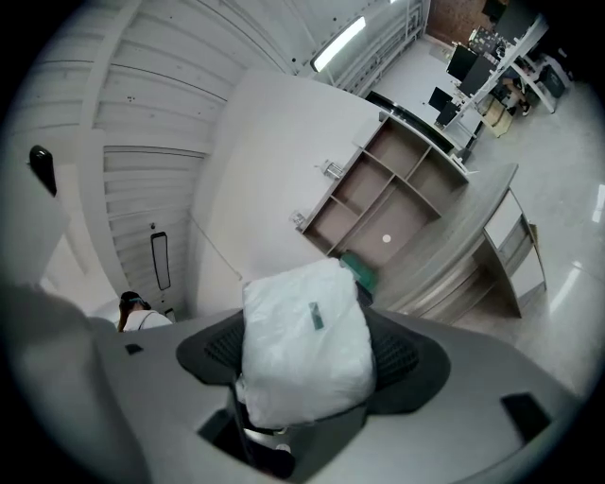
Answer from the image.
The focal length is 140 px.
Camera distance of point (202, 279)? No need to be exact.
About 2.1 m
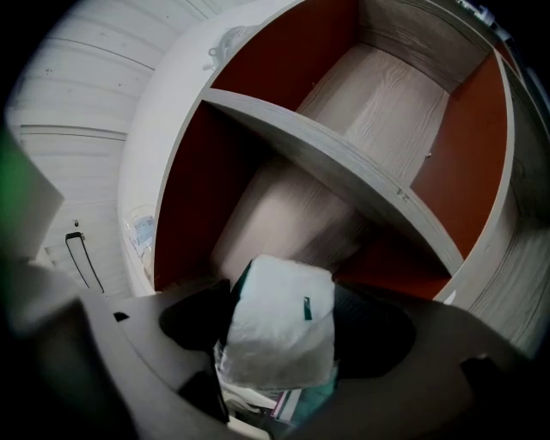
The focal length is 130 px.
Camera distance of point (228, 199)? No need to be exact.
About 0.2 m
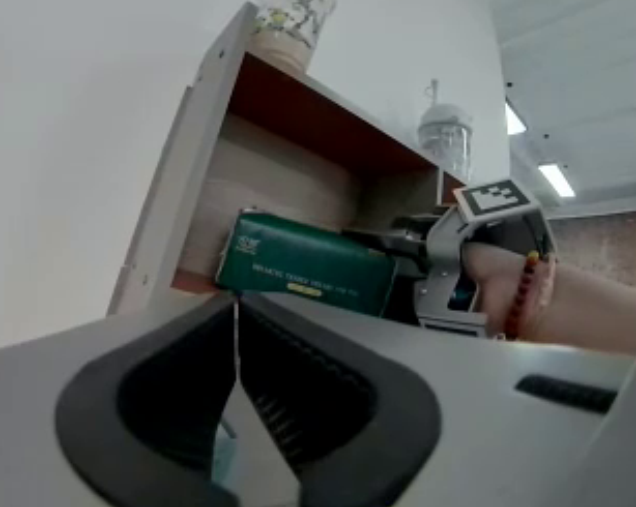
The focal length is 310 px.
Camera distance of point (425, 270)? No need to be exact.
About 0.3 m
